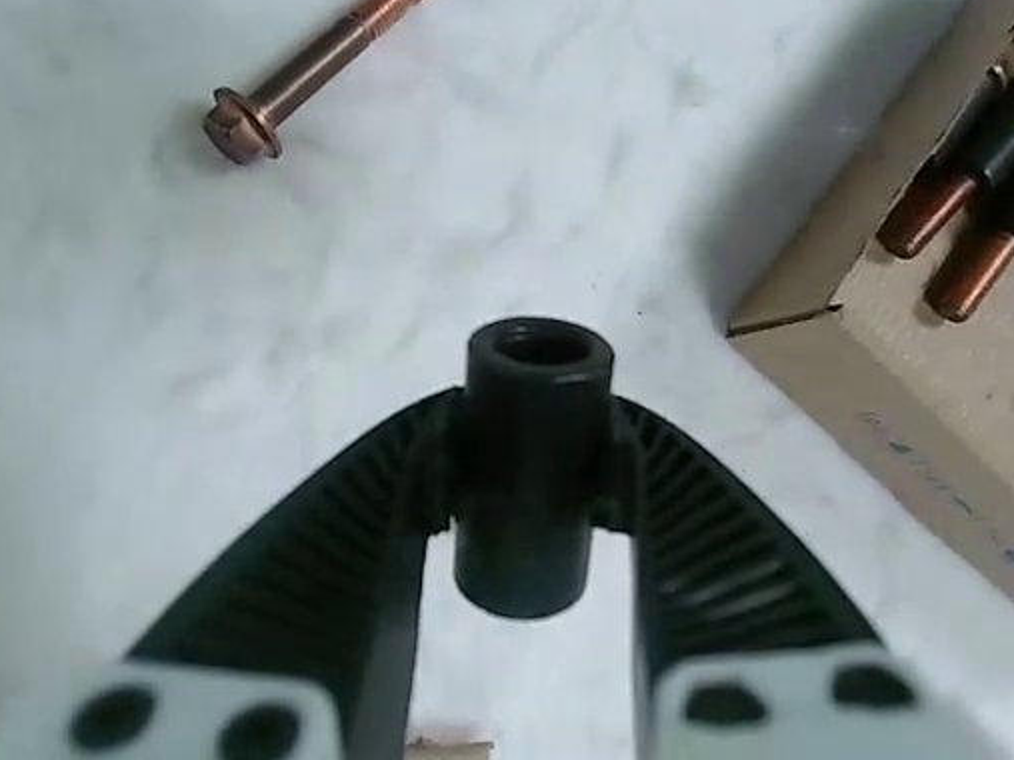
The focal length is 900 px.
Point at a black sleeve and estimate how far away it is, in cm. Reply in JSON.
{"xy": [527, 501], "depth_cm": 12.1}
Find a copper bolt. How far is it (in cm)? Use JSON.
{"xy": [321, 59], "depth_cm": 21.9}
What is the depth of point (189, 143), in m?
0.217
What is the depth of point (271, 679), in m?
0.078
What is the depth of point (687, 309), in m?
0.246
